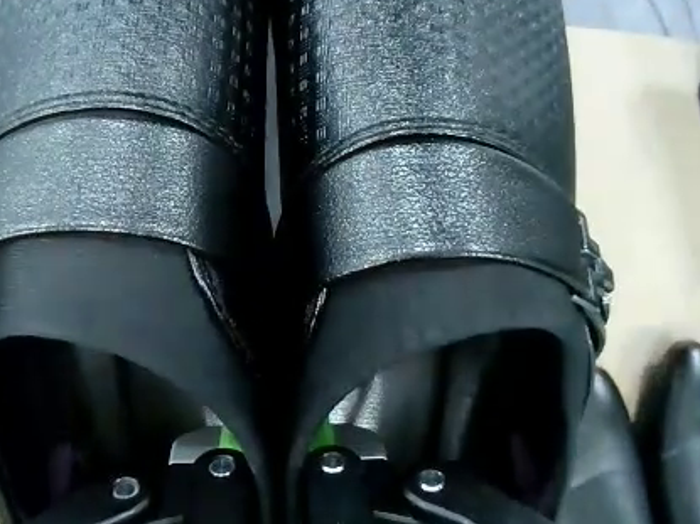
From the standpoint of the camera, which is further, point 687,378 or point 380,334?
point 687,378

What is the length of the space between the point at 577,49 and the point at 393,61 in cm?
34.7

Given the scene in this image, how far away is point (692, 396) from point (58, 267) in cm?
37.7

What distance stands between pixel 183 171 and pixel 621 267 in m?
0.356

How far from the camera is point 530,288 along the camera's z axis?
0.345ft

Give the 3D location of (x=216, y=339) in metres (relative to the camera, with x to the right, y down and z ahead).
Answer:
(-0.023, 0.013, 0.103)

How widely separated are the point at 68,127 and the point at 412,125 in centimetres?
6.4

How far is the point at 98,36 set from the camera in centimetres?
10.8

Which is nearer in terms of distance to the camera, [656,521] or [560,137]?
[560,137]

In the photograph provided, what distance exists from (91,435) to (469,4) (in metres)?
0.129

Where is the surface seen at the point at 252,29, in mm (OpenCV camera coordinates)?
(-21, -52, 129)

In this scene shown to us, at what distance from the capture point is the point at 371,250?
107 mm

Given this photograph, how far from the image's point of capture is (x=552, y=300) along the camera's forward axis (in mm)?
107

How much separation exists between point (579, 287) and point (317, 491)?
6.1 cm

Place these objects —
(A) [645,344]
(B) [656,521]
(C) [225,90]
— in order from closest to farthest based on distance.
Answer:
(C) [225,90]
(B) [656,521]
(A) [645,344]

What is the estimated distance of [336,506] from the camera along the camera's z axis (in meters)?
0.094

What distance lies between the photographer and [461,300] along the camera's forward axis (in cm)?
10.2

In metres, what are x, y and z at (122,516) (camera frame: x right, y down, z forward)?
(-0.037, 0.044, 0.092)

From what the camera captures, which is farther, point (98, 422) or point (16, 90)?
point (98, 422)

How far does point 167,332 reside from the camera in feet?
0.315

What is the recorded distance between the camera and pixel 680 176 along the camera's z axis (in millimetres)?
403

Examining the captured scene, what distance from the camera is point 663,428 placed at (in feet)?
1.123

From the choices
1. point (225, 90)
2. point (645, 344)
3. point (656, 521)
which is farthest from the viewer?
point (645, 344)
